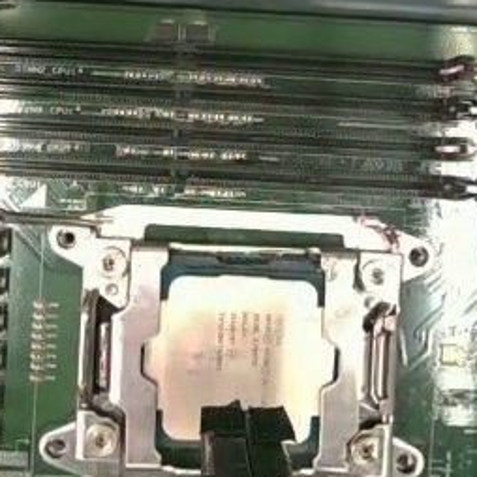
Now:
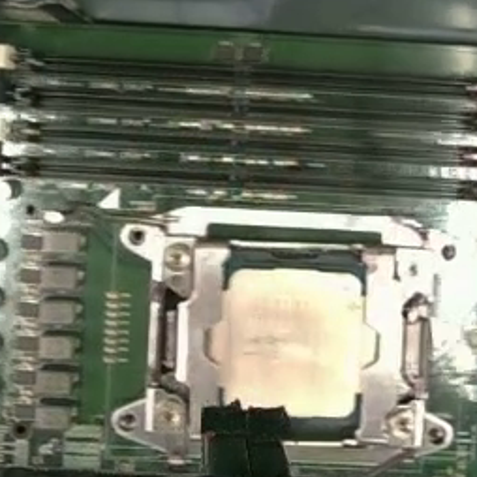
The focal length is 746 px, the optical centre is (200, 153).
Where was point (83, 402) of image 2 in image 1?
[6, 426]
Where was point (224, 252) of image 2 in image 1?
[163, 257]
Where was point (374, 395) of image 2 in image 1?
[333, 418]
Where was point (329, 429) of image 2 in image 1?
hidden
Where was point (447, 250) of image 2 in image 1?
[417, 255]
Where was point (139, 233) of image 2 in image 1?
[69, 236]
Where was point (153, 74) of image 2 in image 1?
[83, 55]
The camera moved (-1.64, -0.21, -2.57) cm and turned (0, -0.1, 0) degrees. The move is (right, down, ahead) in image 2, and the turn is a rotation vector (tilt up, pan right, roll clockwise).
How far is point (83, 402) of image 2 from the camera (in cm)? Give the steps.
Match in image 1: (6, 426)
Lens distortion: small
Without the rotation = (6, 426) rotated by (0, 0.1, 0) degrees = (7, 426)
Disparity in x = 7 − 83 = -76 px
Pixels from centre = 7 − 200 = -193 px
Depth = (focal length × move right − pixels from centre × move ahead) / disparity = (746 × (-1.64) − (-193) × (-2.57)) / (-76) = (-1223.44 − 496.01) / (-76) = -1719.45 / (-76) = 22.6 cm
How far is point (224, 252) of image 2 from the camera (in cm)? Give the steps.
Match in image 1: (163, 257)
Lens distortion: small
Without the rotation = (163, 257) rotated by (0, 0.1, 0) degrees = (164, 257)
Disparity in x = 164 − 224 = -60 px
Pixels from centre = 164 − 200 = -36 px
Depth = (focal length × move right − pixels from centre × move ahead) / disparity = (746 × (-1.64) − (-36) × (-2.57)) / (-60) = (-1223.44 − 92.52) / (-60) = -1315.96 / (-60) = 21.9 cm
